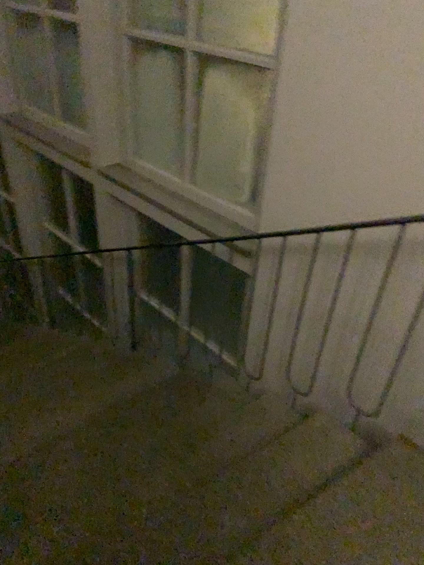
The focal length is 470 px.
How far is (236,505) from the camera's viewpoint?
1.55 m

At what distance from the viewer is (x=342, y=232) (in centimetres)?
207

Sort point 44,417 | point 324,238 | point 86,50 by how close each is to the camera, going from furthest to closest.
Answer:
point 86,50 > point 44,417 > point 324,238

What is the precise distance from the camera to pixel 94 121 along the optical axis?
3.32m

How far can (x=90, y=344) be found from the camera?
13.0 ft

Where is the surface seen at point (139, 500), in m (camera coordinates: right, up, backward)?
(-0.26, -0.80, -1.67)

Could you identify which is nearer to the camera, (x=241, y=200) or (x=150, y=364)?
(x=241, y=200)

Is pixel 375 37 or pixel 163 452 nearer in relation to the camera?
pixel 375 37

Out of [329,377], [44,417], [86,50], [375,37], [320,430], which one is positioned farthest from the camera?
[86,50]

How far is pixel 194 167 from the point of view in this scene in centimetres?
301

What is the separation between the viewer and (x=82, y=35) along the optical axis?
3.02 m

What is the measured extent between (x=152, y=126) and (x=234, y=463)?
2.23 m

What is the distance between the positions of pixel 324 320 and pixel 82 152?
2.52 meters

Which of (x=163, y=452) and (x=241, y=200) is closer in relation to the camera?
(x=163, y=452)

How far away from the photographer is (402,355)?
2061 millimetres

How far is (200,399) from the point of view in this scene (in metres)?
2.37

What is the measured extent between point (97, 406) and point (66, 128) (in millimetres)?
2061

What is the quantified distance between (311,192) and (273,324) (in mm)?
834

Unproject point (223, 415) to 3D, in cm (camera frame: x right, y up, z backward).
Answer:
(6, -64, -216)

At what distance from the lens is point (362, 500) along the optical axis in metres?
1.42

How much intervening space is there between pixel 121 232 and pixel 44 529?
245cm

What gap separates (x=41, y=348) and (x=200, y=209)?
83.7 inches

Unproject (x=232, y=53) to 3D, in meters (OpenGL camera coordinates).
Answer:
(0.11, 1.15, -2.41)
